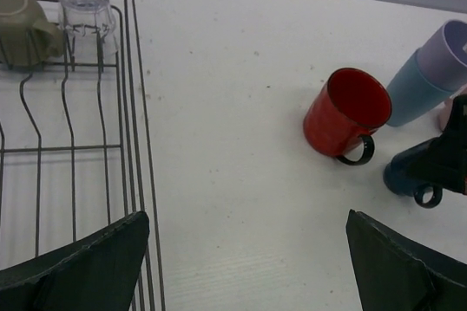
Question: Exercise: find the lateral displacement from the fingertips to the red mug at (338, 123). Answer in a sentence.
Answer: It's 9.8 centimetres to the right.

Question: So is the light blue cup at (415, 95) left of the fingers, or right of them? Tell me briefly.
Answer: My answer: right.

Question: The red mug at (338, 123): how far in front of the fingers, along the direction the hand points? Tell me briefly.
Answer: Still 23.5 centimetres.

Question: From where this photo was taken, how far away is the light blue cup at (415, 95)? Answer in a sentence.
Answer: The camera is 45.6 centimetres from the light blue cup at (415, 95).

